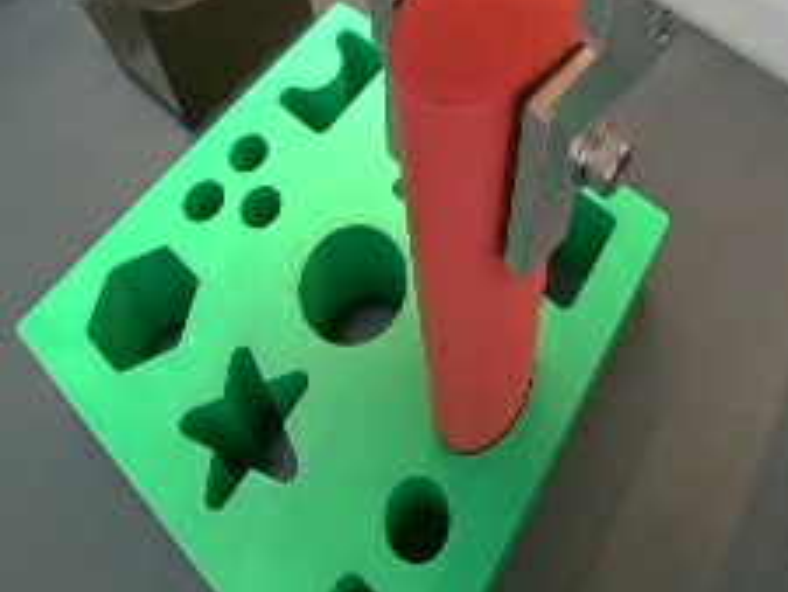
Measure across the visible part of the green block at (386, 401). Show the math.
Real span: about 22.8 cm
Opposite edges: (118, 228), (535, 498)
Span in the image = sqrt((535 - 118)^2 + (498 - 228)^2) = 497 px
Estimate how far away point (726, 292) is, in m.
0.310
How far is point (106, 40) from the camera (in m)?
0.395
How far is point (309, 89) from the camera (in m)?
0.318
